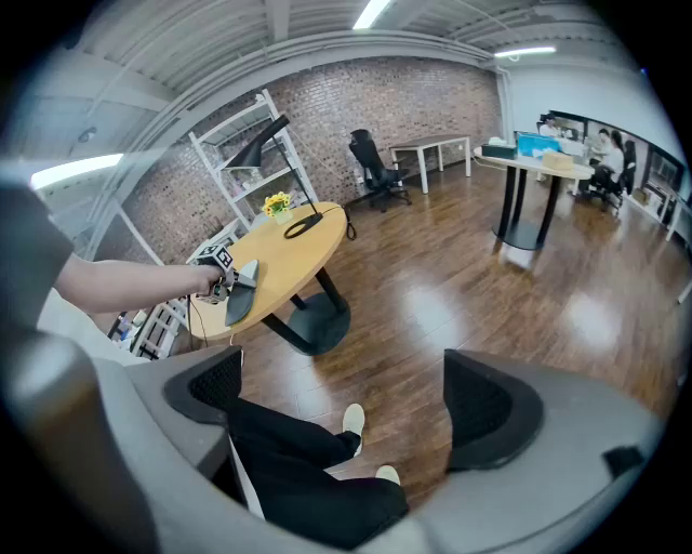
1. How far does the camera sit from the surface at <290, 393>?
101 cm
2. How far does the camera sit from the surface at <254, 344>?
142 cm
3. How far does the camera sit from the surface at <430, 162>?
305 cm
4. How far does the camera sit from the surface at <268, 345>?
137 cm
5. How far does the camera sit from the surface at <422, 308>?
115 cm
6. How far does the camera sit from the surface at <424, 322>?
107 cm
